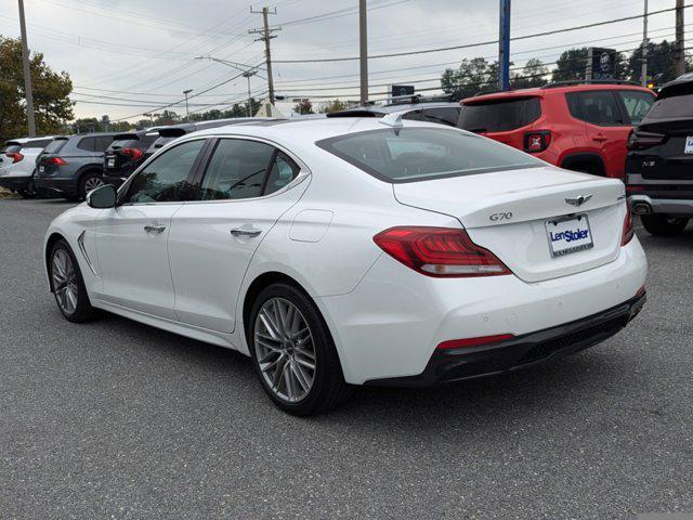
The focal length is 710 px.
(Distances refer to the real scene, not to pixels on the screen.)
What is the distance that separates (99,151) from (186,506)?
1769cm

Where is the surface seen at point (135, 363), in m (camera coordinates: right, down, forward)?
(-1.42, 0.70, 4.80)

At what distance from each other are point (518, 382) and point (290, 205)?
162 centimetres

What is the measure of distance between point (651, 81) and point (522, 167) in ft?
110

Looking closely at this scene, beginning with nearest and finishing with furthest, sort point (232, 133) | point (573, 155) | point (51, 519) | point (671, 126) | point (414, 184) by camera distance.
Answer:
point (51, 519) < point (414, 184) < point (232, 133) < point (671, 126) < point (573, 155)

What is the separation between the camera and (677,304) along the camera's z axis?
218 inches

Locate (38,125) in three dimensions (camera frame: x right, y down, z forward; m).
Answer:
(-23.65, -10.35, 54.53)

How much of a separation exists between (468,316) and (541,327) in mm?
399

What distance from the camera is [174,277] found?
4.46 m

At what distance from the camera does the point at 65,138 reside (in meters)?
19.6

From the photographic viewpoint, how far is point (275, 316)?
374cm

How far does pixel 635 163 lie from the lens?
25.5 feet

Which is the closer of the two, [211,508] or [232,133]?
[211,508]

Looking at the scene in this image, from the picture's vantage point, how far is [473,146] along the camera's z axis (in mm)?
4258

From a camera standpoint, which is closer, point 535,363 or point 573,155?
point 535,363

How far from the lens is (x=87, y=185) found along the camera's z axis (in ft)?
61.6

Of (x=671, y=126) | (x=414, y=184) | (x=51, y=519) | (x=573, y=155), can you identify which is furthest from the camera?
(x=573, y=155)

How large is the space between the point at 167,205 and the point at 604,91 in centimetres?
673

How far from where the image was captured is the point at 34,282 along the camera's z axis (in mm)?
7852

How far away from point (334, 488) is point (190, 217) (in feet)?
6.70

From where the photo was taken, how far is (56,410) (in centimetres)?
400

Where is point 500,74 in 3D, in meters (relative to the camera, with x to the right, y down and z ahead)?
(3.97, -4.78, 18.27)

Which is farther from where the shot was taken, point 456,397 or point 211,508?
point 456,397
